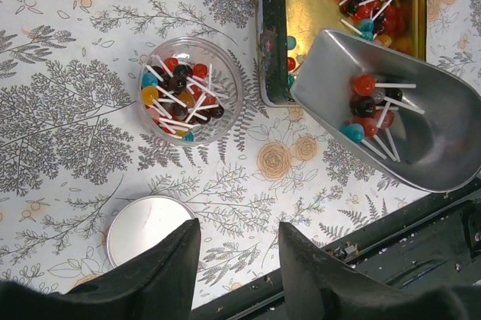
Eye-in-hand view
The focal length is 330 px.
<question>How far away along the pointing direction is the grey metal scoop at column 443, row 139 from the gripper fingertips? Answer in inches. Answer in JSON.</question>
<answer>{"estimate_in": 4.0}</answer>
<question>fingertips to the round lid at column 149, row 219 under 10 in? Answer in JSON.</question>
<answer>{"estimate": true}</answer>
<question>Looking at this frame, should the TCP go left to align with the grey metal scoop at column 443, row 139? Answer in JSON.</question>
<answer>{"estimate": false}</answer>
